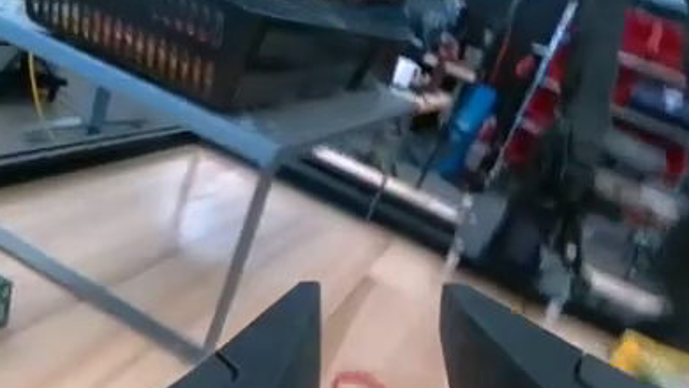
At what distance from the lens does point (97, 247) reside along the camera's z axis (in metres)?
0.384

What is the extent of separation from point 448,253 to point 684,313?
0.286m

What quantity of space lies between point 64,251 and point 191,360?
4.86 inches

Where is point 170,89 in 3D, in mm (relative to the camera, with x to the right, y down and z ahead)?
(-87, -52, 283)

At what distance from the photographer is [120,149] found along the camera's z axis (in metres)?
0.520

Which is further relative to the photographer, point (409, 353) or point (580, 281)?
point (580, 281)

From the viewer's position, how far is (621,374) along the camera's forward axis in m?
0.068

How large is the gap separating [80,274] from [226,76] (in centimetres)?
17.3

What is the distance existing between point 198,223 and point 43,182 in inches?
4.83

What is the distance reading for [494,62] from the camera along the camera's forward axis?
3537 mm

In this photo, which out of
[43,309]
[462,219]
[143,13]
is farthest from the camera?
[462,219]

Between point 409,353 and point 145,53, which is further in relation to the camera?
point 409,353

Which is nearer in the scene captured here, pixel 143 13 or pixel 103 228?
pixel 143 13

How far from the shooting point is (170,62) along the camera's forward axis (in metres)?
0.275

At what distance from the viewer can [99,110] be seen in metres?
2.637

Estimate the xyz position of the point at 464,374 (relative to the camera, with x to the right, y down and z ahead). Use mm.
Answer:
(19, 29, 91)

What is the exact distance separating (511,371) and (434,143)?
254.2 cm

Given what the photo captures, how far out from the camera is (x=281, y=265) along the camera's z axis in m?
0.451

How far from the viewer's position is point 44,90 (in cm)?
275.9

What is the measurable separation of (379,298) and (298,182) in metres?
0.207

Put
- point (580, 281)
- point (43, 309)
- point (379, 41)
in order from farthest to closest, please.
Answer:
point (580, 281) > point (379, 41) > point (43, 309)

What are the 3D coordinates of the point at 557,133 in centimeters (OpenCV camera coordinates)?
(19.7, -5.6, 53.4)

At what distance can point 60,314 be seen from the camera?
1.020ft
